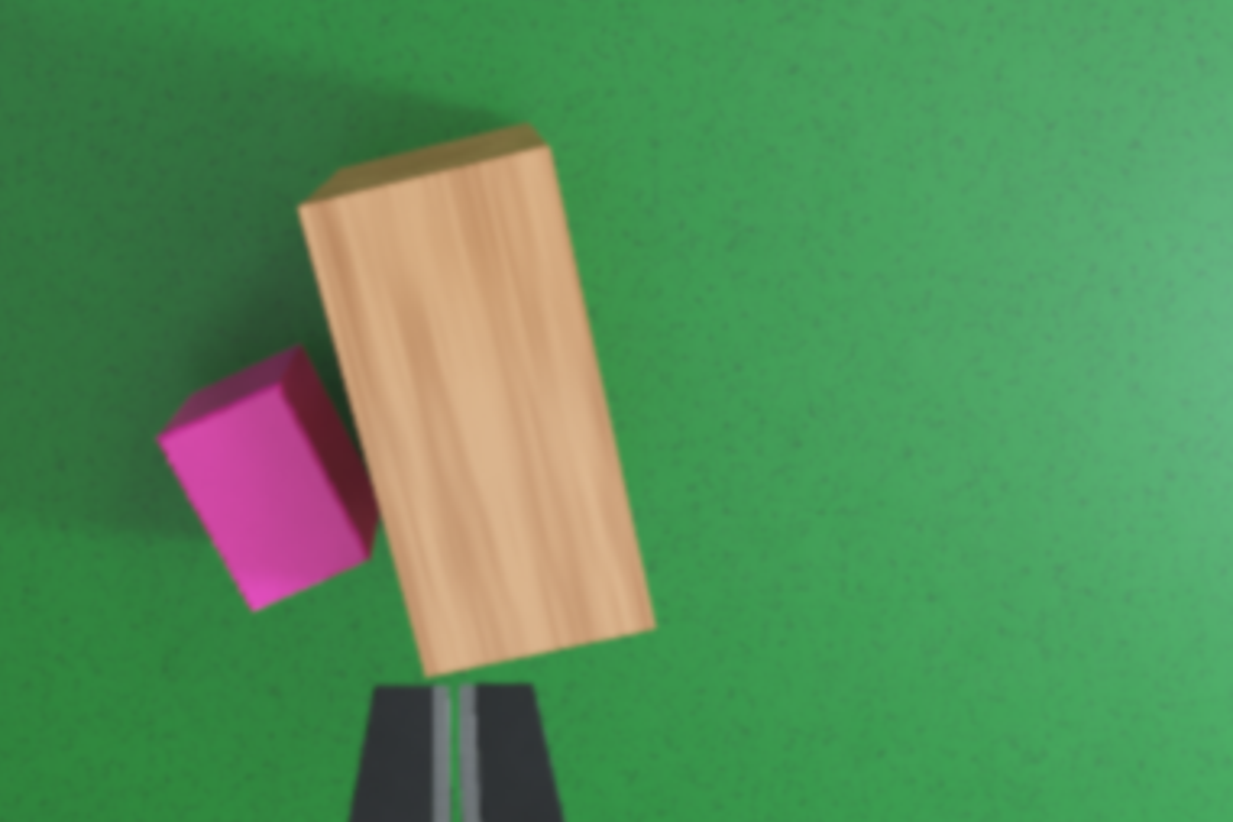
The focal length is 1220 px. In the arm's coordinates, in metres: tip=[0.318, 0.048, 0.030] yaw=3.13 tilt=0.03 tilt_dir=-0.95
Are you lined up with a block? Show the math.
Block: at (480, 399)
Where the gripper would land: (461, 432)
Offset right in the image ≈ 0.004 m
Offset up in the image ≈ 0.006 m
Image right, in the arm's axes = (cos(yaw), sin(yaw)) = (cos(3.13), sin(3.13)) = (-1.000, 0.012)
Image up, in the arm's axes = (-sin(yaw), cos(yaw)) = (-0.012, -1.000)
Move = offset right × image right + offset up × image up = 0.004 × (-1.000, 0.012) + 0.006 × (-0.012, -1.000) = (-0.004, -0.006) m
New position = tip + move = (0.318, 0.048) + (-0.004, -0.006) = (0.314, 0.042) m
Distance to move = √((-0.004)² + (-0.006)²) = 0.007 m
Lined up (within 0.02 m)? 0.007 < 0.02, so yes
